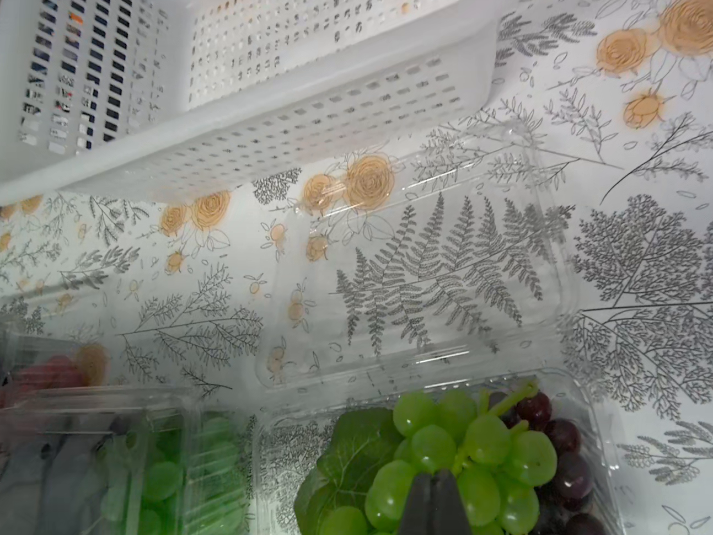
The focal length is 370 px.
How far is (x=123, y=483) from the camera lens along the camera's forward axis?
0.720 feet

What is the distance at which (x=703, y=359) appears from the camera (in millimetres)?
149

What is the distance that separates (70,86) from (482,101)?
0.984 ft

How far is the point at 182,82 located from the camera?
0.383 m

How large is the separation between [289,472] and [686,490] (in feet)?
0.726

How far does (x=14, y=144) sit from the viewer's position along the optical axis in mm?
287

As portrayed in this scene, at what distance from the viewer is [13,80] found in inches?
11.72

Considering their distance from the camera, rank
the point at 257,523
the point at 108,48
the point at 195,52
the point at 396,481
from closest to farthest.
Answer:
the point at 396,481 → the point at 257,523 → the point at 108,48 → the point at 195,52

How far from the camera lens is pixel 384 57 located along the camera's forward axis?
0.147 meters

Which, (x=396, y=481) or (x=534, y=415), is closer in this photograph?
(x=396, y=481)

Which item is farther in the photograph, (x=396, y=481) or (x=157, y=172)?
(x=157, y=172)

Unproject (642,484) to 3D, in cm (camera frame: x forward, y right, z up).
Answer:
(15.1, 13.6, -9.7)

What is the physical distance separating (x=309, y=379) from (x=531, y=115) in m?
0.214

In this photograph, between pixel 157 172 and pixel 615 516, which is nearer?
pixel 615 516

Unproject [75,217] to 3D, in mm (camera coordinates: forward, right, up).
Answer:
(428, -269, 45)

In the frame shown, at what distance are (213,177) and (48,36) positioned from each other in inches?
6.01

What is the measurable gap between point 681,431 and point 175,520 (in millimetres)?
263

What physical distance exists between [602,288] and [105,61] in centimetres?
39.9

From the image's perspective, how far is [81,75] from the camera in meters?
0.328

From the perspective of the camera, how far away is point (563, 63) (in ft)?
0.706

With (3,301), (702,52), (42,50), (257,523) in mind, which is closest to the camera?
(702,52)

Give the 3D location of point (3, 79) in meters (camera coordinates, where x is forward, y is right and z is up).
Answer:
(0.294, -0.223, 0.113)

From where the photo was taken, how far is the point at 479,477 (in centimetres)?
12.7
